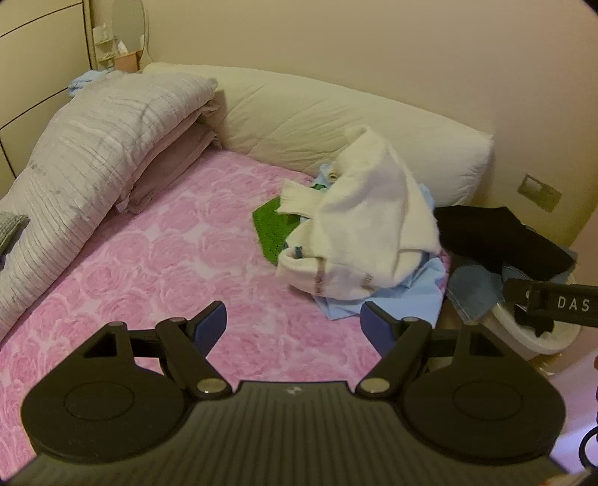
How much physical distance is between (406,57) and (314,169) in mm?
456

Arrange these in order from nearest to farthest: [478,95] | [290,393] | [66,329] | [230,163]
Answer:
[290,393] → [66,329] → [478,95] → [230,163]

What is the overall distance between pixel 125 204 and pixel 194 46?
771 mm

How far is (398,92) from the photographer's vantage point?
712 mm

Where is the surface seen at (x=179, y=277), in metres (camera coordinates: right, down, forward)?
(-0.271, 0.070, 0.608)

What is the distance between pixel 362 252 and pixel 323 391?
45.9 centimetres

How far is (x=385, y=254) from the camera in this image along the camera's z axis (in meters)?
0.525

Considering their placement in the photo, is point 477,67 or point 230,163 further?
point 230,163

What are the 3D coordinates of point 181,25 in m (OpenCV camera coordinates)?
(-0.505, -0.972, 0.860)

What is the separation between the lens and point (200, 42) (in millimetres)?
885

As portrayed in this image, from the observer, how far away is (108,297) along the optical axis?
0.554 meters

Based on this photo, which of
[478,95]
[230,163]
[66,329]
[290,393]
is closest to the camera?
[290,393]

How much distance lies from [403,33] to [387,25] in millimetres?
53

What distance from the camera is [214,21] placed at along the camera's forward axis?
78.9 centimetres

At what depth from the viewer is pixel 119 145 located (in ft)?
1.964

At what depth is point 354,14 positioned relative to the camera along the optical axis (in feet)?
1.951

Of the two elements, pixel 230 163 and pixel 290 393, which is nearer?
pixel 290 393

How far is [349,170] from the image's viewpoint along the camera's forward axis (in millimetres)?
518

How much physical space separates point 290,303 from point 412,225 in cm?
30.9

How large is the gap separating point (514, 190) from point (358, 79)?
0.628 metres

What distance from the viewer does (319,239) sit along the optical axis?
48.3 centimetres

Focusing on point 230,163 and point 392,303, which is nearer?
point 392,303

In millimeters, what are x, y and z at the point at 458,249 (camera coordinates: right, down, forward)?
(402, 6, 612)
